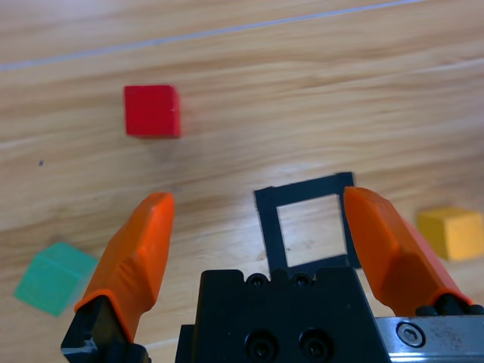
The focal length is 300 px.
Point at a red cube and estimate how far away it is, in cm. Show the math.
Location: (152, 110)
Endpoints: (124, 113), (179, 111)
Span in the image = √((179 − 124)² + (113 − 111)²) = 55 px
Real span ≈ 4.1 cm
Depth = focal length × real span ÷ span in the image = 300 × 4.1 ÷ 55 = 22.4 cm
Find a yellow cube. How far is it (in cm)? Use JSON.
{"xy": [452, 231], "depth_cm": 26.6}
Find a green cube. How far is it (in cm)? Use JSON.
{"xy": [53, 277], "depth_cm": 23.7}
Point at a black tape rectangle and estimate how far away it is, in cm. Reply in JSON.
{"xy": [265, 228], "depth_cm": 28.7}
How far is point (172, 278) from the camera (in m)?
0.29
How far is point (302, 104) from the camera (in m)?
0.28
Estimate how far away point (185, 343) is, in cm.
7.3
